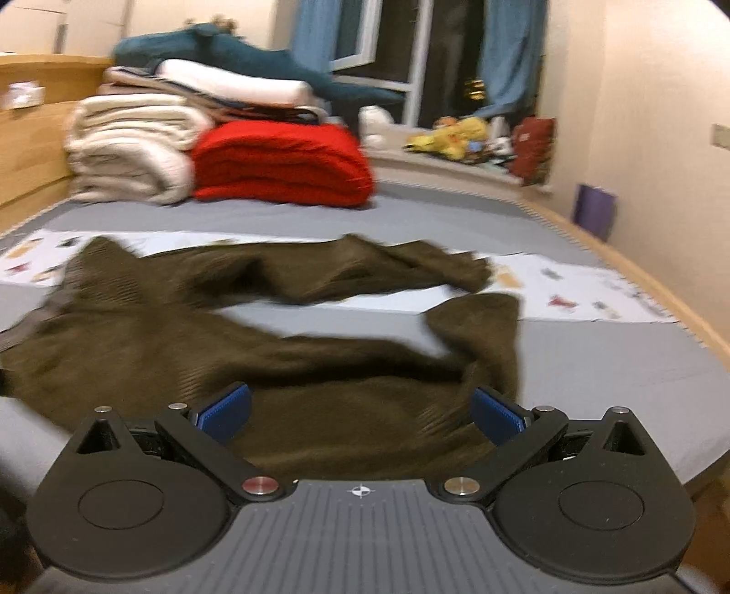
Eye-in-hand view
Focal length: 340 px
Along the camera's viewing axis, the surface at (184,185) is 91.5 centimetres out.
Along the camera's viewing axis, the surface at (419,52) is 186.2 centimetres out.
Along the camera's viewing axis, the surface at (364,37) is 136.5 centimetres out.
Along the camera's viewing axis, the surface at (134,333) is 37.0 centimetres out.
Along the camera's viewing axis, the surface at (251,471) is 6.1 centimetres out.
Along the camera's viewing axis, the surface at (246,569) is 3.6 centimetres out.
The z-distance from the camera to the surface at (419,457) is 26.6 centimetres.
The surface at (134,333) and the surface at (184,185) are 72.9 centimetres apart.
